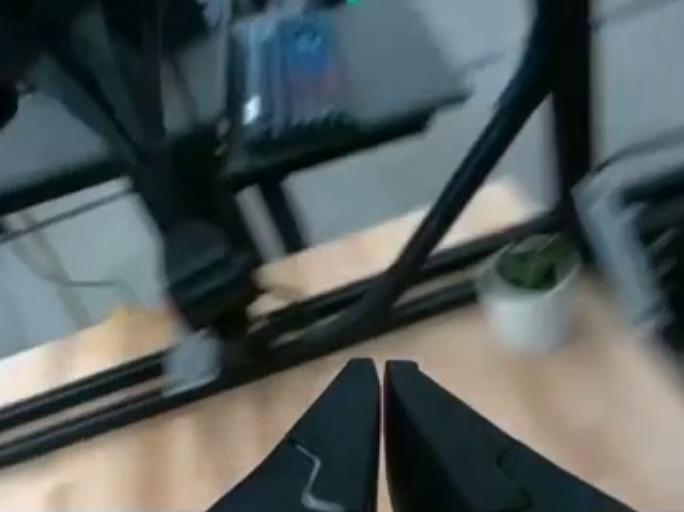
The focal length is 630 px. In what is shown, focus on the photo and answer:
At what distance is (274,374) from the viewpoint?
641 mm

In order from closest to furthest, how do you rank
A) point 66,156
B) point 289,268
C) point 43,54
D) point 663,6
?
point 43,54, point 289,268, point 66,156, point 663,6

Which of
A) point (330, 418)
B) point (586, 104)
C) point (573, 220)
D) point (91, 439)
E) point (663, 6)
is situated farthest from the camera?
point (663, 6)

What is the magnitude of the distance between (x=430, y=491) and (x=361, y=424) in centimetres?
1.2

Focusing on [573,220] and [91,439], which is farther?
[91,439]

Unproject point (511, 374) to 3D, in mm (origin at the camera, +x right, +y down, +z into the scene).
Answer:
(153, 107, 566)

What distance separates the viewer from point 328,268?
734mm

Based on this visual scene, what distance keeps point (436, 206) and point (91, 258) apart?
7.461 feet

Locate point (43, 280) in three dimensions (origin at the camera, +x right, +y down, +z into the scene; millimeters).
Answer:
(-1230, 100, 2520)

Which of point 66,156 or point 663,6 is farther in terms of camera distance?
point 663,6

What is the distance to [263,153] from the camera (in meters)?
0.850

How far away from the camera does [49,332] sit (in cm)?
225.9

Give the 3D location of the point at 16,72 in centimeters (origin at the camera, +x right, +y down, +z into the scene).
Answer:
(-12.5, -7.0, 23.5)

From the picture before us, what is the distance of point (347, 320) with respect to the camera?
63.6 centimetres

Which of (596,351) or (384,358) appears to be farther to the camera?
(384,358)

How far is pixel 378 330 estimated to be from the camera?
2.100 ft

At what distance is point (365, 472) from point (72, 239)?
2892mm

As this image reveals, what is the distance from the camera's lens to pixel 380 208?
2.131 m

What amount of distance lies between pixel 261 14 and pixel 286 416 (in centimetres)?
87.4

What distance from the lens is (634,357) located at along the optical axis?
1.793ft

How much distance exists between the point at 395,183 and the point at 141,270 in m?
1.024

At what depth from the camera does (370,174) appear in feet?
7.483
